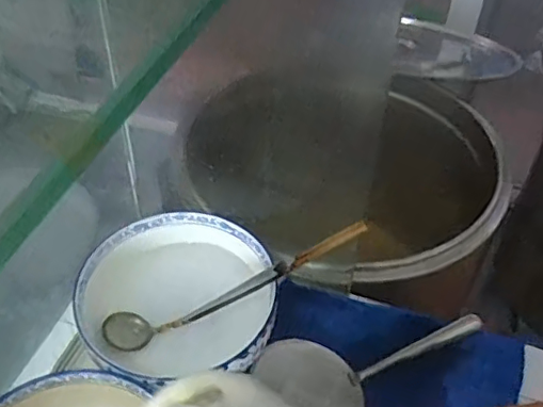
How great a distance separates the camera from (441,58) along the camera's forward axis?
1.21 metres

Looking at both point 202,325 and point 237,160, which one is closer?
point 202,325

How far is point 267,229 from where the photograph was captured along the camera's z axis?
1.02 meters

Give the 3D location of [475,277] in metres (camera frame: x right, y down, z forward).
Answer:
(0.492, 0.179, 1.504)

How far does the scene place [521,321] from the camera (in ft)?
4.98

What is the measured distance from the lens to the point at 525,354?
29.39 inches

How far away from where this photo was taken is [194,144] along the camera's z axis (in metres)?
0.97

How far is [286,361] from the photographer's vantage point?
28.21 inches

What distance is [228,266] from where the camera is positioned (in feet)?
2.47

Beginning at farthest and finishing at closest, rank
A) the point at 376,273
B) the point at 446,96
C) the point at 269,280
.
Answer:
1. the point at 446,96
2. the point at 376,273
3. the point at 269,280

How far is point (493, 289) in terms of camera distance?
1501 mm

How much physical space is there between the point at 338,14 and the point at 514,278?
2.432ft

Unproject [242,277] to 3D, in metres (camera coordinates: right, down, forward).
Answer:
(-0.036, 0.091, 0.747)

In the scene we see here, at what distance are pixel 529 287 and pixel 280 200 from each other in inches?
30.38

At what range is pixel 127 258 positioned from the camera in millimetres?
745

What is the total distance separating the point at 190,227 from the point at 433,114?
0.55m

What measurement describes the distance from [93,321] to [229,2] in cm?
97.2

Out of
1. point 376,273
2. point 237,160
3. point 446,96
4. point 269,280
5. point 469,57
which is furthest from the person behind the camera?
point 469,57

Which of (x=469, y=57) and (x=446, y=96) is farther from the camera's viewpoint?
(x=469, y=57)

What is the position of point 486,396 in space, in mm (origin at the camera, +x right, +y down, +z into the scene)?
(248, 223, 718)

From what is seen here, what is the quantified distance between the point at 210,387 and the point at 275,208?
530 mm

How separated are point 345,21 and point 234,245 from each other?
31.32 inches

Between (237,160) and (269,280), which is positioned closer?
(269,280)
